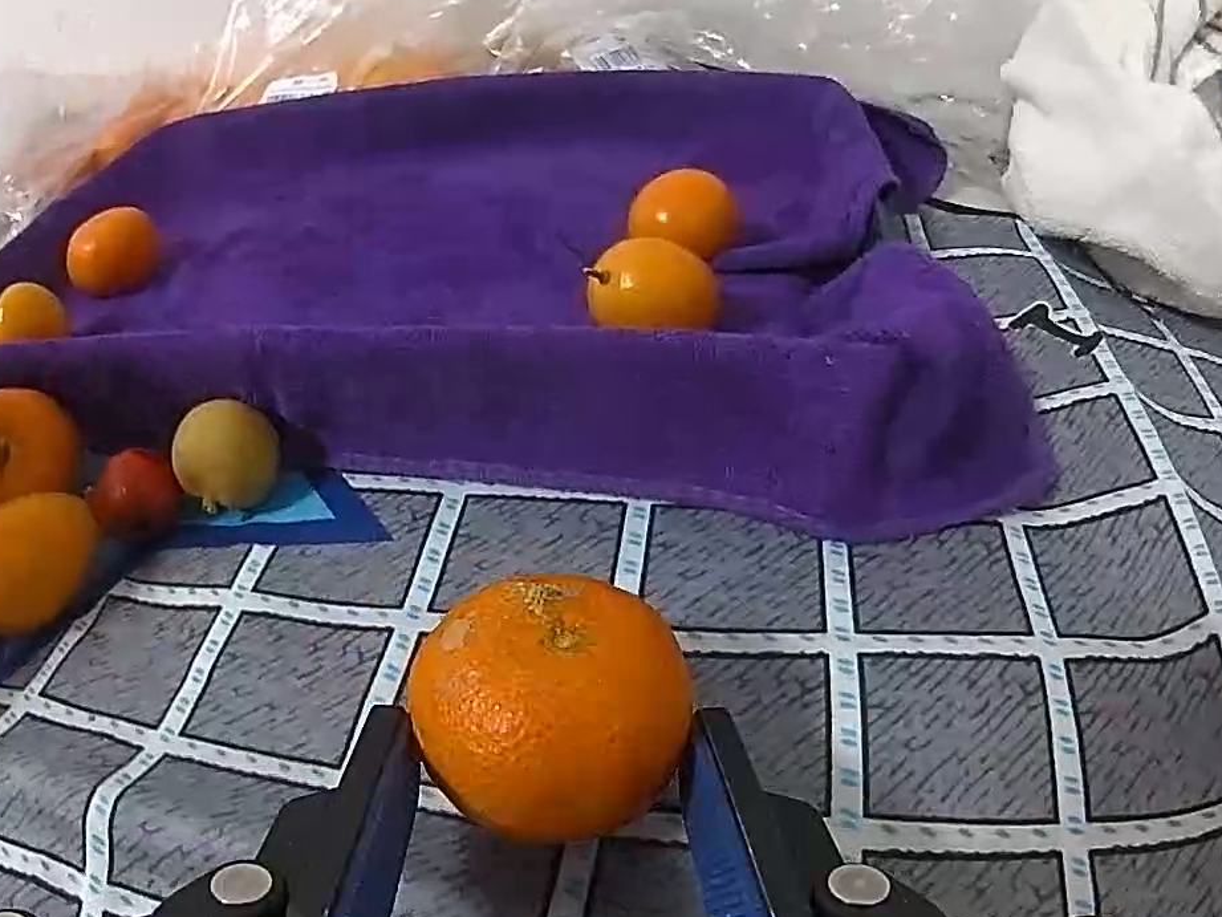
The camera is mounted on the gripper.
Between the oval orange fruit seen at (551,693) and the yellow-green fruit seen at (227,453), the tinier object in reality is the yellow-green fruit.
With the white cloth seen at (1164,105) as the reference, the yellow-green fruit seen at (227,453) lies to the left in the picture.
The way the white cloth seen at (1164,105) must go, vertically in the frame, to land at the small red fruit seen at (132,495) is down.
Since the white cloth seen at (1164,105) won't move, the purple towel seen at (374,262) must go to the right in the image to meet it.
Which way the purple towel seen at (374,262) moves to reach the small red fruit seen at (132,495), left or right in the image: left.
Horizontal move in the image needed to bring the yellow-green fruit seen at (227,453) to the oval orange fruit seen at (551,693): right.
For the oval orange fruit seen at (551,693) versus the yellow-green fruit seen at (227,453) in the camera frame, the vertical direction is down.
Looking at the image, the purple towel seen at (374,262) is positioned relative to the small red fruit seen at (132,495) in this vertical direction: up.
